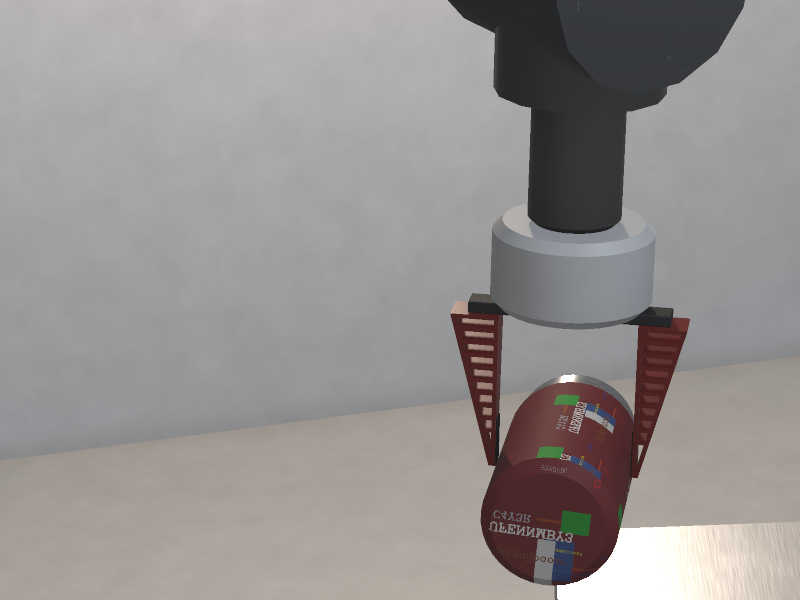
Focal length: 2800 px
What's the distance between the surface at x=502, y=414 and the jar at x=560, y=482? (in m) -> 2.72
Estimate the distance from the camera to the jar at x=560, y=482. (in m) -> 1.37
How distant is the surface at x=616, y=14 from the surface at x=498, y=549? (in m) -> 0.28
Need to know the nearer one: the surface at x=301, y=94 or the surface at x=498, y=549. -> surface at x=498, y=549
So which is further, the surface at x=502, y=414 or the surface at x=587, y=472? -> surface at x=502, y=414
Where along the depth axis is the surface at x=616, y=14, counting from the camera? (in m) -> 1.29
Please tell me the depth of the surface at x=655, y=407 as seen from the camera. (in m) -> 1.41
